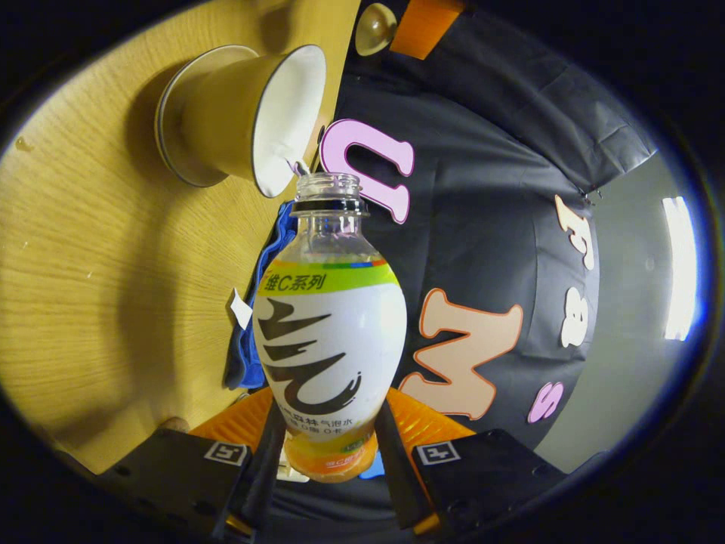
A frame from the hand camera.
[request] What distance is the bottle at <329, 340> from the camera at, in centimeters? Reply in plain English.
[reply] Seen from the camera, the bottle at <329, 340> lies at a depth of 7cm.
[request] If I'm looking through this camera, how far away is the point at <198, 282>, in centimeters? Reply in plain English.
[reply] From the viewpoint of this photo, the point at <198, 282> is 18cm away.
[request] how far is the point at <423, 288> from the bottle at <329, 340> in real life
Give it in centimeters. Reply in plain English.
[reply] The bottle at <329, 340> and the point at <423, 288> are 54cm apart.
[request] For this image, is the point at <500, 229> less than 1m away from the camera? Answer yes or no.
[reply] yes
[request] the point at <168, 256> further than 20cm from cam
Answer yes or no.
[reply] no
